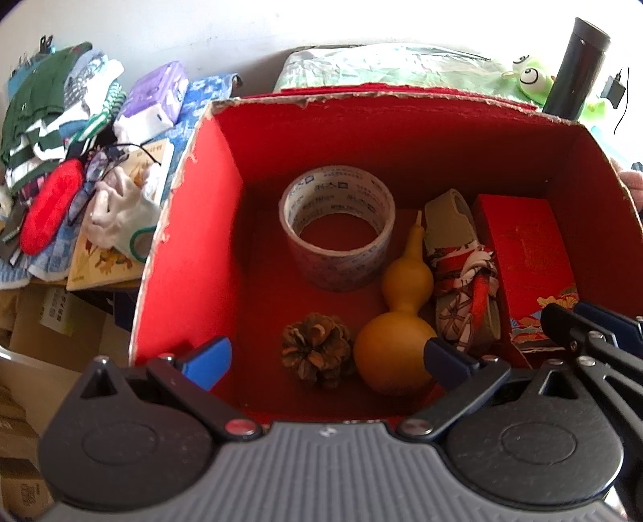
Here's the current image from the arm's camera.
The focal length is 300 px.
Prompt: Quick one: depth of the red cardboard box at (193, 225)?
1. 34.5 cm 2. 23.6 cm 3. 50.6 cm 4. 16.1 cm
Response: 4. 16.1 cm

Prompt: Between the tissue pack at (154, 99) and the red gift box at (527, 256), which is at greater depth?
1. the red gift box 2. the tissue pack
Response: 2. the tissue pack

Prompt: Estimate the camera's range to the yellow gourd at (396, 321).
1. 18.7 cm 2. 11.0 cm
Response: 1. 18.7 cm

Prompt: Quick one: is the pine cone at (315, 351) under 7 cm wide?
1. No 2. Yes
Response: 2. Yes

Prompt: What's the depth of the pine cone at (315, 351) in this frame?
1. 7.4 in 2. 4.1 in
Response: 1. 7.4 in

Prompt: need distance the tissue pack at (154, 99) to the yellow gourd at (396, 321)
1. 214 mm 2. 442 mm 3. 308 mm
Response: 2. 442 mm

